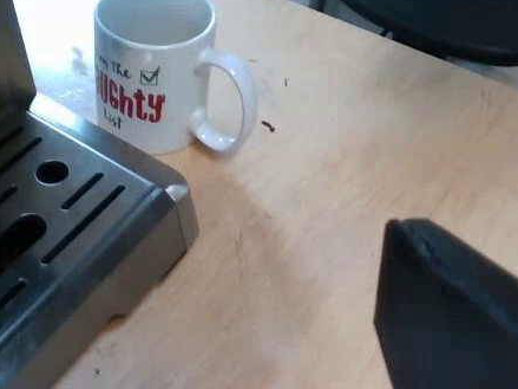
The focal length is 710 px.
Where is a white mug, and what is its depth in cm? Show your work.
Location: (155, 58)
Edges: (96, 67), (247, 65)
Size in the image = √((247 - 96)² + (67 - 65)²) = 151 px
Real size ≈ 10.0 cm
Distance = focal length × real size / size in the image = 710 × 10.0 / 151 = 47.0 cm
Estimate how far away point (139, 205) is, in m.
0.389
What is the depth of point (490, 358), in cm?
8.5
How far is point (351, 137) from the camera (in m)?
0.524
